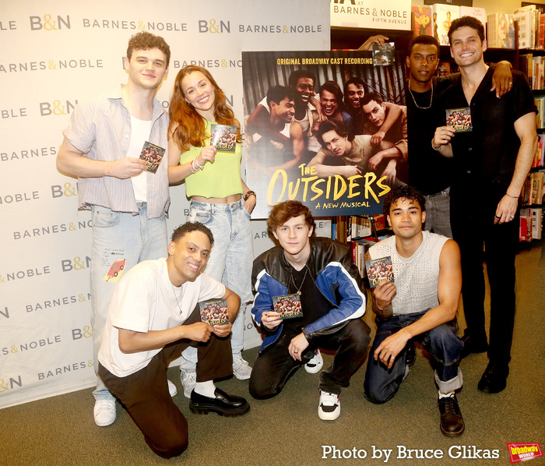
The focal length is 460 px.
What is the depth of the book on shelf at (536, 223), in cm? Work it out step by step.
Edges: (535, 208), (535, 239)
True size ≈ 39.5 cm
Size in pixels = 239 − 208 = 31 px
Depth = focal length × true size ÷ size in pixels = 460 × 39.5 ÷ 31 = 586.1 cm
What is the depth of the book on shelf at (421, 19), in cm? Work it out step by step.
Edges: (412, 5), (414, 37)
True size ≈ 31.4 cm
Size in pixels = √((414 − 412)² + (37 − 5)²) = 32 px
Depth = focal length × true size ÷ size in pixels = 460 × 31.4 ÷ 32 = 451.4 cm
